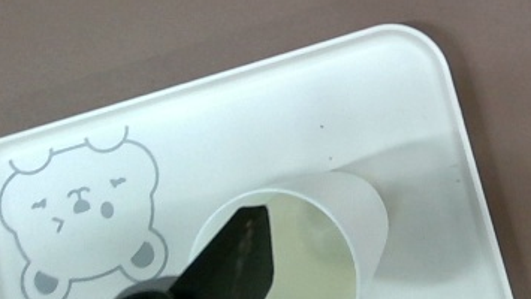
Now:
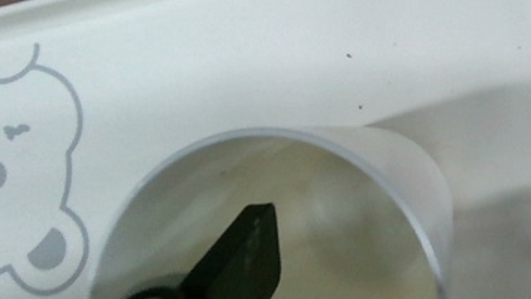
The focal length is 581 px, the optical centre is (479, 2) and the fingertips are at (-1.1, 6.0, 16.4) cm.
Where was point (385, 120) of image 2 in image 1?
[344, 166]
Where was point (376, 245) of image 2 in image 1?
[342, 241]
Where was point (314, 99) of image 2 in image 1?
[301, 154]
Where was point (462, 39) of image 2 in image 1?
[390, 114]
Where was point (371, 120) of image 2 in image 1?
[336, 166]
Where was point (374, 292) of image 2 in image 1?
[342, 270]
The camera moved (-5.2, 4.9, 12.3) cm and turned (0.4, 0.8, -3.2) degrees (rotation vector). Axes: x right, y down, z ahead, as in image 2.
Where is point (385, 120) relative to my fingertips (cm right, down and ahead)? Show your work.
Match in image 1: (344, 166)
Lens distortion: small
Without the rotation = (344, 166) rotated by (-0.4, -0.8, 3.2) degrees = (326, 163)
Parallax in x = 326 - 385 = -59 px
Pixels from centre = 326 - 479 = -153 px
Depth = (focal length * move right - pixels from centre * move ahead) / parallax = (581 * (-5.2) - (-153) * 12.3) / (-59) = (-3021.2 - (-1881.9)) / (-59) = -1139.3 / (-59) = 19.3 cm
Right of the camera = (x - centre x) * depth / focal length = (385 - 479) * 19.3 / 581 = -3.1 cm
Down from the camera = (y - centre y) * depth / focal length = (120 - 2) * 19.3 / 581 = 3.9 cm
From the fingertips = (right, down, depth) - fingertips = (-3.1, 3.9, 19.3) - (-1.1, 6.0, 16.4) = (-2.0, -2.1, 2.9) cm
Would closing now pinch that exact spot? no
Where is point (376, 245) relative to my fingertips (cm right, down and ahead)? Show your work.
Match in image 1: (342, 241)
Lens distortion: small
Without the rotation = (342, 241) rotated by (-0.4, -0.8, 3.2) degrees = (320, 238)
Parallax in x = 320 - 376 = -56 px
Pixels from centre = 320 - 479 = -159 px
Depth = (focal length * move right - pixels from centre * move ahead) / parallax = (581 * (-5.2) - (-159) * 12.3) / (-56) = (-3021.2 - (-1955.7)) / (-56) = -1065.5 / (-56) = 19.0 cm
Right of the camera = (x - centre x) * depth / focal length = (376 - 479) * 19.0 / 581 = -3.4 cm
Down from the camera = (y - centre y) * depth / focal length = (245 - 2) * 19.0 / 581 = 7.9 cm
From the fingertips = (right, down, depth) - fingertips = (-3.4, 7.9, 19.0) - (-1.1, 6.0, 16.4) = (-2.3, 1.9, 2.6) cm
Would closing now pinch that exact spot? no
